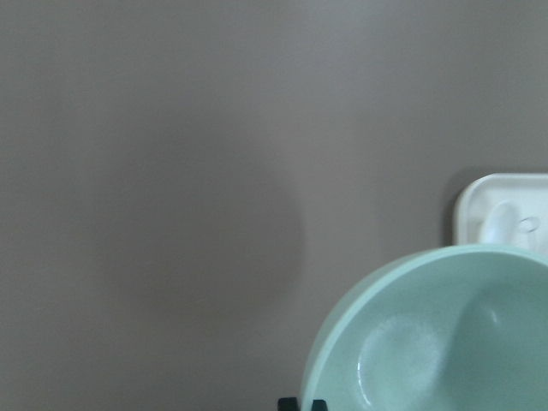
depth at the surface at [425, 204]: 322 millimeters
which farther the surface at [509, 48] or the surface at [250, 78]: The surface at [509, 48]
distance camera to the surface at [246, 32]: 288 millimeters
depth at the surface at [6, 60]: 246 millimeters
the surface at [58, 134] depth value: 253 millimeters
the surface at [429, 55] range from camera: 329 millimeters
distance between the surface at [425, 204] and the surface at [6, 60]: 311 millimeters
